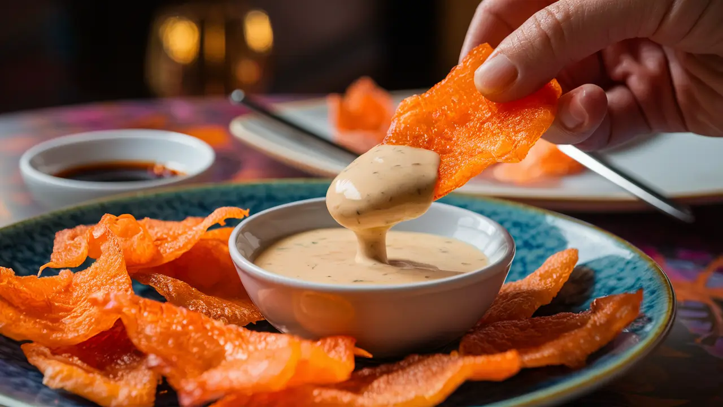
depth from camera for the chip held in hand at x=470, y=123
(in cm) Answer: 38.3
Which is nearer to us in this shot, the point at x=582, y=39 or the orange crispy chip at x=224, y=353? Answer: orange crispy chip at x=224, y=353
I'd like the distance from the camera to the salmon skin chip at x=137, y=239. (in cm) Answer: 37.6
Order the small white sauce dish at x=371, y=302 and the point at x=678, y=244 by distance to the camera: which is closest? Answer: small white sauce dish at x=371, y=302
